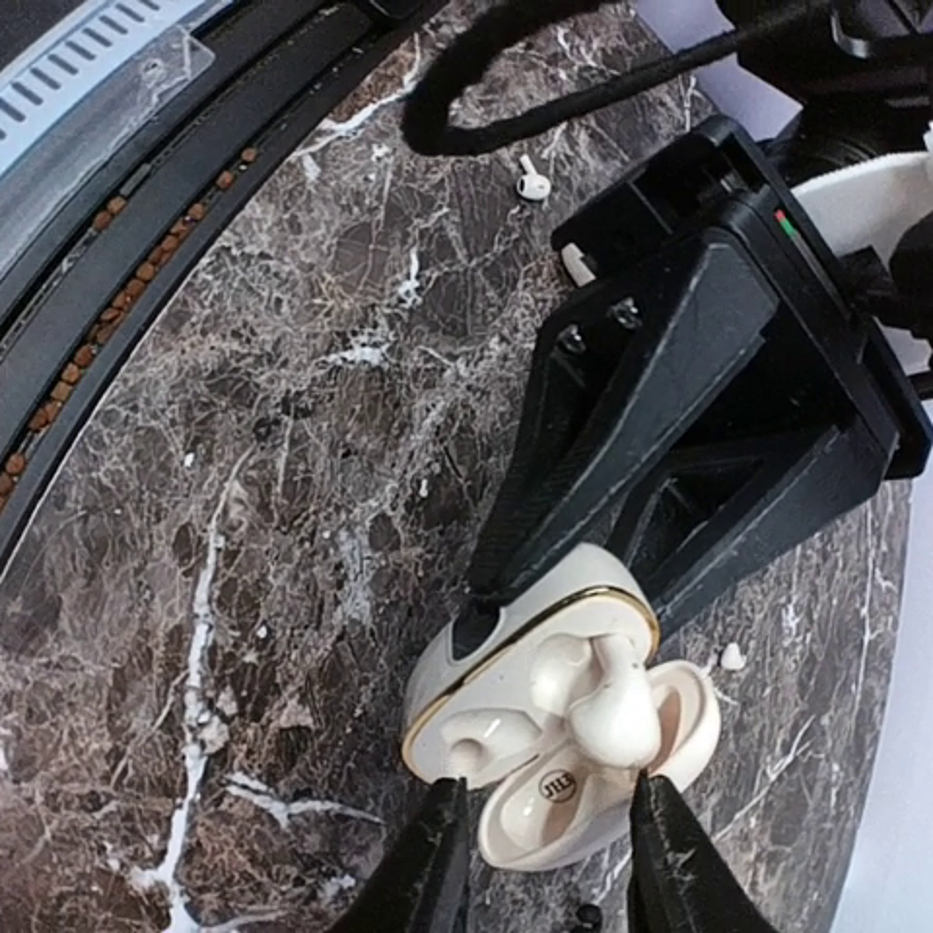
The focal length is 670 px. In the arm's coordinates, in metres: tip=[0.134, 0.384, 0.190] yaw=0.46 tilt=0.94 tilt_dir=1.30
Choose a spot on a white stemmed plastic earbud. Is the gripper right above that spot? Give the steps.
White stemmed plastic earbud: at (617, 727)
Going straight down, the gripper lands at: (230, 676)
Gap right in the image ≈ 0.009 m
Gap up in the image ≈ 0.012 m, ignoring height (the point only appears below the landing spot because of the viewpoint)
Image right, in the arm's axes = (cos(yaw), sin(yaw)) = (cos(0.46), sin(0.46)) = (0.896, 0.444)
Image up, in the arm's axes = (-sin(yaw), cos(yaw)) = (-0.444, 0.896)
Move = gap right · image right + gap up · image up = 0.009 · (0.896, 0.444) + 0.012 · (-0.444, 0.896) = (0.003, 0.015) m
Goal = tip + move = (0.134, 0.384) + (0.003, 0.015) = (0.137, 0.399) m
Distance to move = √(0.003² + 0.015²) = 0.015 m
Lined up (within 0.02 m)? 0.015 < 0.02, so yes
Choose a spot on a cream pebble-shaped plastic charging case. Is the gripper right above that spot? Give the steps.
Cream pebble-shaped plastic charging case: at (483, 714)
Going straight down, the gripper lands at: (230, 676)
Gap right in the image ≈ 0.001 m
Gap up in the image ≈ 0.013 m, ignoring height (the point only appears below the landing spot because of the viewpoint)
Image right, in the arm's axes = (cos(yaw), sin(yaw)) = (cos(0.46), sin(0.46)) = (0.896, 0.444)
Image up, in the arm's axes = (-sin(yaw), cos(yaw)) = (-0.444, 0.896)
Move = gap right · image right + gap up · image up = 0.001 · (0.896, 0.444) + 0.013 · (-0.444, 0.896) = (-0.005, 0.012) m
Goal = tip + move = (0.134, 0.384) + (-0.005, 0.012) = (0.129, 0.396) m
Distance to move = √((-0.005)² + 0.012²) = 0.013 m
Lined up (within 0.02 m)? 0.013 < 0.02, so yes
